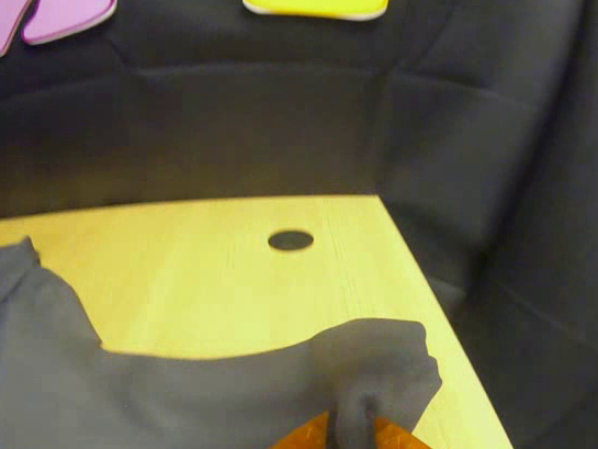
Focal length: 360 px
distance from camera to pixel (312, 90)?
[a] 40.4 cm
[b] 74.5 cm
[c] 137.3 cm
a
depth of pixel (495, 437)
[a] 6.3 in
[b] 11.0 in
a
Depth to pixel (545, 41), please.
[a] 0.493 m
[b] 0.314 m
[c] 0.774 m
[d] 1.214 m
b
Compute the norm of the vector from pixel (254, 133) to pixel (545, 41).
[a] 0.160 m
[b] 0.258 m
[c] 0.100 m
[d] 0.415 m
d
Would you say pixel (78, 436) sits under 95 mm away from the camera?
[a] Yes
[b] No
b
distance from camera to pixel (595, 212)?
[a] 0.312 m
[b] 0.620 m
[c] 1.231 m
a
